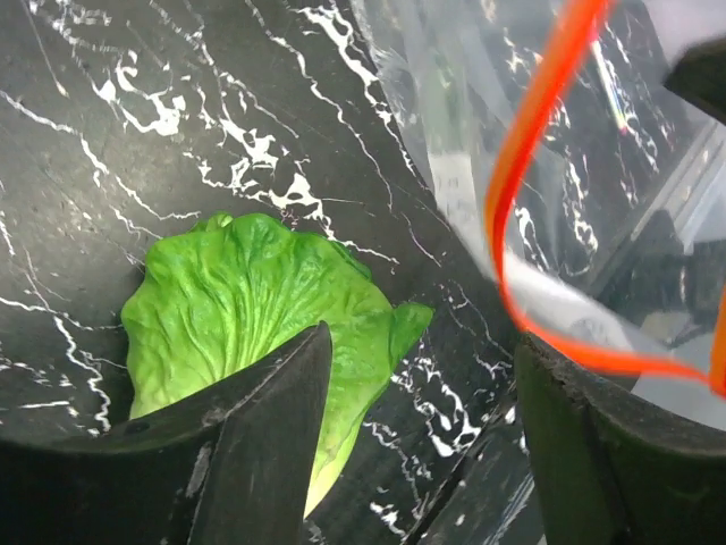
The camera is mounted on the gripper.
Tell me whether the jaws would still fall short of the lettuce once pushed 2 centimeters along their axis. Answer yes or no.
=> Yes.
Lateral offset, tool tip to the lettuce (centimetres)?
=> 7.9 left
